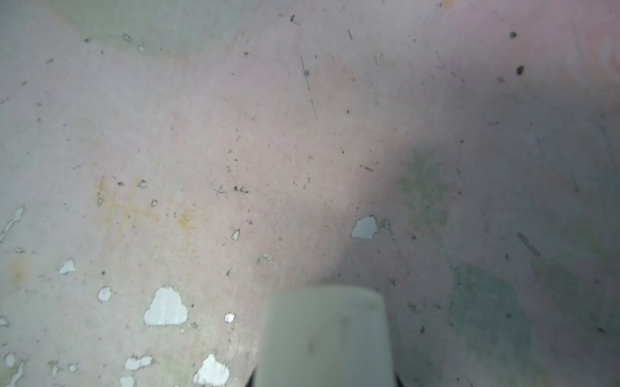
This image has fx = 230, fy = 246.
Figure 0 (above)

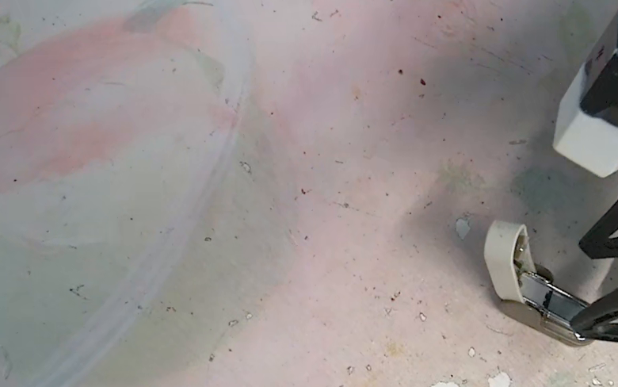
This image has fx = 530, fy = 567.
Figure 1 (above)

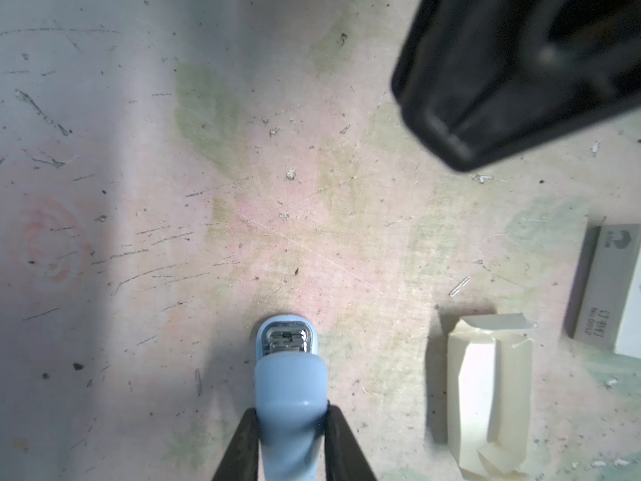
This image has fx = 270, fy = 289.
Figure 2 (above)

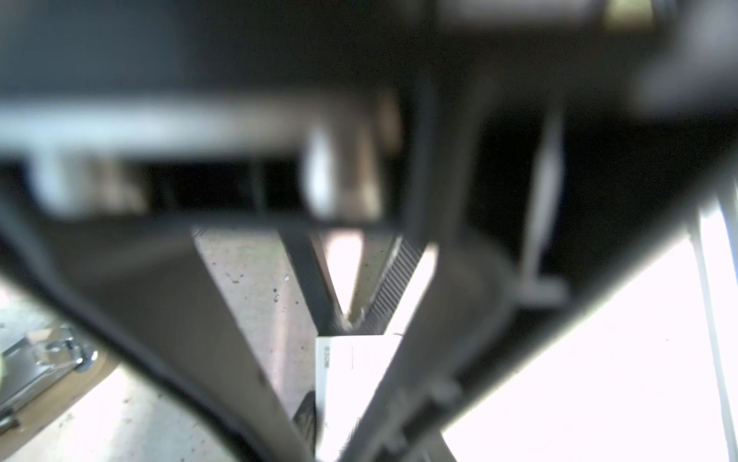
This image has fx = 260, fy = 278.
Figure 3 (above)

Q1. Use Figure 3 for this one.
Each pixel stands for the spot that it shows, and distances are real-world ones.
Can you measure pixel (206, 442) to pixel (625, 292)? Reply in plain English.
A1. They're about 17 cm apart.

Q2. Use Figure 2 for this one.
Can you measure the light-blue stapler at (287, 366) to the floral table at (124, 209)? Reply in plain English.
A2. About 10 cm, straight-line.

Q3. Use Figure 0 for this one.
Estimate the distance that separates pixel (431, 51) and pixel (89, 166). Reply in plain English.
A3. Somewhere around 17 cm.

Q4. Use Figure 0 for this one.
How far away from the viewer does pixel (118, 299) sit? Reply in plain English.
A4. 11 cm from the camera.

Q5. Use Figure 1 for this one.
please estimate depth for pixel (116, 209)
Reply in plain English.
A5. 33 cm, roughly.

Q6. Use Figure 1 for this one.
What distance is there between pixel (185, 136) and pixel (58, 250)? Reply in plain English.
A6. Approximately 9 cm.

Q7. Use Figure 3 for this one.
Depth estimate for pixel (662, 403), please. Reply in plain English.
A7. Somewhere near 10 cm.

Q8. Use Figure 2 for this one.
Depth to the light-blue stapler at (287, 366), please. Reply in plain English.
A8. It's about 9 cm away.

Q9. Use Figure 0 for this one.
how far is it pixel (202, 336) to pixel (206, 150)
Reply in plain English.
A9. ~8 cm

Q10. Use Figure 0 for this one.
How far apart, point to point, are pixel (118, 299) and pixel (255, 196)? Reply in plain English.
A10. They're about 8 cm apart.

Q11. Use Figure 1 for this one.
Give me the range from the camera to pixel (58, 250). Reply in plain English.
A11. Pixel (58, 250) sits about 33 cm away.

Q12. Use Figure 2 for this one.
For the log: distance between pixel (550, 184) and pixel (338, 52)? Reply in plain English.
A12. Straight line: 12 cm.

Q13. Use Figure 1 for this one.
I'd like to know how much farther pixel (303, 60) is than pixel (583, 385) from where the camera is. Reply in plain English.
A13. 8 cm, approximately.

